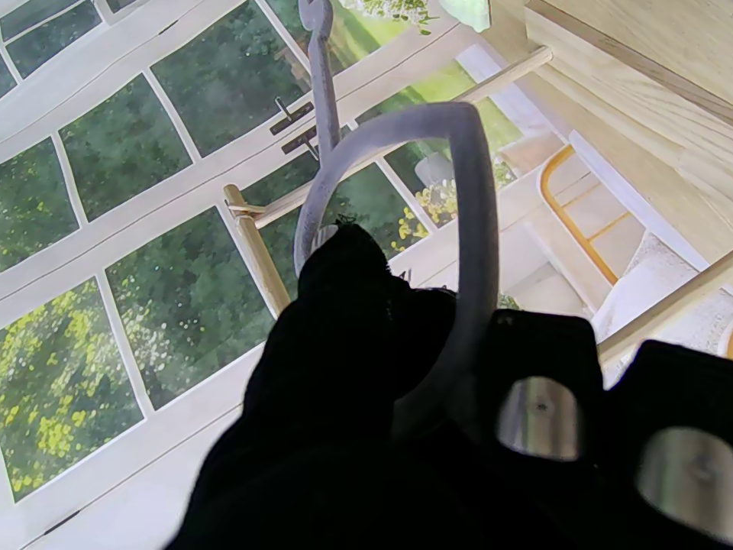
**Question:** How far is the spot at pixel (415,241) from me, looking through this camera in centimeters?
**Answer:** 52.7 centimeters

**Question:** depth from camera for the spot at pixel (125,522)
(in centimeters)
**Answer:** 47.7 centimeters

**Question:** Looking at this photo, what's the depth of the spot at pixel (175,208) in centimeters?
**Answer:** 60.7 centimeters

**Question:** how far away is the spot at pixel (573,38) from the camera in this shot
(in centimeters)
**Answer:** 35.3 centimeters

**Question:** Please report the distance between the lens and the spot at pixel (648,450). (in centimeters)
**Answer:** 7.4 centimeters

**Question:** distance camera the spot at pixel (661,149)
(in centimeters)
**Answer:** 34.4 centimeters

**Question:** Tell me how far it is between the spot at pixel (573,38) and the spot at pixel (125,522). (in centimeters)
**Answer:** 66.9 centimeters

